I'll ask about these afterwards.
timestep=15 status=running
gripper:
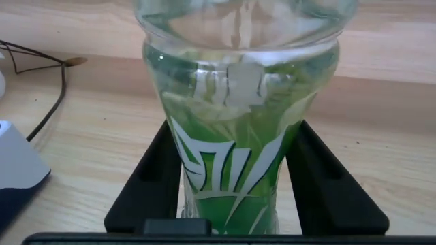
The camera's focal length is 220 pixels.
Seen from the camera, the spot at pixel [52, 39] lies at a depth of 526 mm.
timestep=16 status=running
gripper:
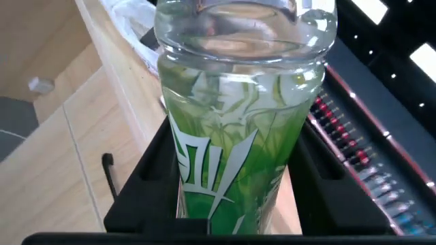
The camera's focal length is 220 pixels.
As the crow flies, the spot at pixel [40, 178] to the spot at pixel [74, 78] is 1015 mm.
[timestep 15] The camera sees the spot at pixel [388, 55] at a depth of 350 mm.
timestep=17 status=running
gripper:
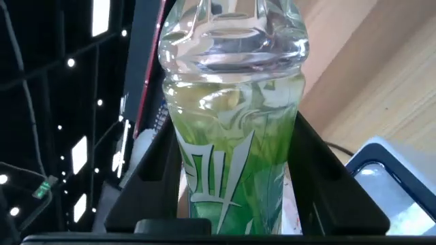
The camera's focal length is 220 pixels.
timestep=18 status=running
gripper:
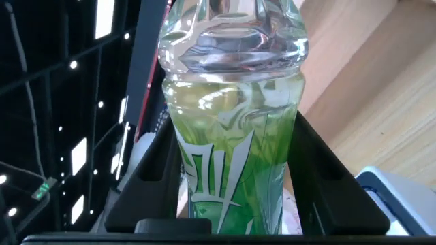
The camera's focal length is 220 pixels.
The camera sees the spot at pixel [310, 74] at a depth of 493 mm.
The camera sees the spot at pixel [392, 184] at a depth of 191 mm.
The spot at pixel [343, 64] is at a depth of 461 mm.
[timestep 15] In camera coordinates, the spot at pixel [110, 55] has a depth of 505 mm.
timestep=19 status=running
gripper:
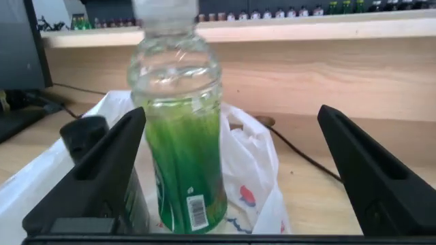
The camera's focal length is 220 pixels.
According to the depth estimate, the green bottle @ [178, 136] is 172 mm from the camera.
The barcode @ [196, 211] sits 206 mm from the camera.
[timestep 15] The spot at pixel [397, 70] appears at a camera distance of 359 mm.
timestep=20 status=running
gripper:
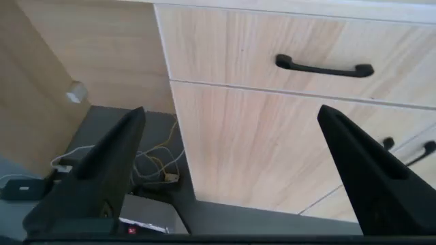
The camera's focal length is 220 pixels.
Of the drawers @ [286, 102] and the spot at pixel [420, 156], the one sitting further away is the spot at pixel [420, 156].
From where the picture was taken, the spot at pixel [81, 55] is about 1069 mm away.
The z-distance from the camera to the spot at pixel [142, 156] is 1248 mm.
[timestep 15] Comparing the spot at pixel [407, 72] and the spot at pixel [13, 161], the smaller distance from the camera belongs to the spot at pixel [13, 161].
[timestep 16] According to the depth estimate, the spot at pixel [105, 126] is 399 mm from the camera.
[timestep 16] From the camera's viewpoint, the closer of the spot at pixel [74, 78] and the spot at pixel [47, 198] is the spot at pixel [47, 198].
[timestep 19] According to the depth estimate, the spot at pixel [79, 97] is 597 mm from the camera.
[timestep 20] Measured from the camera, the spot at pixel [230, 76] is 357 mm away.
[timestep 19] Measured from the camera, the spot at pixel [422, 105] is 402 mm away.
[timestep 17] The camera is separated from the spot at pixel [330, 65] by 481 mm.
